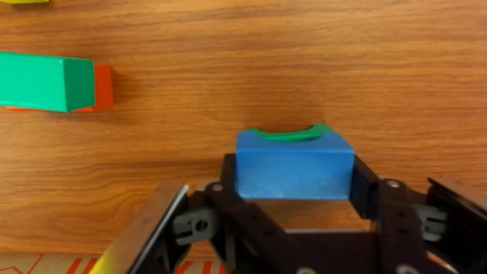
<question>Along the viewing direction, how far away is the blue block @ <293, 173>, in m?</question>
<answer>0.15 m</answer>
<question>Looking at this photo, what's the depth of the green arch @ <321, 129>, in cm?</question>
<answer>19 cm</answer>
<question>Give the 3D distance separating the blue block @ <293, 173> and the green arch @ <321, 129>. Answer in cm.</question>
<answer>5 cm</answer>
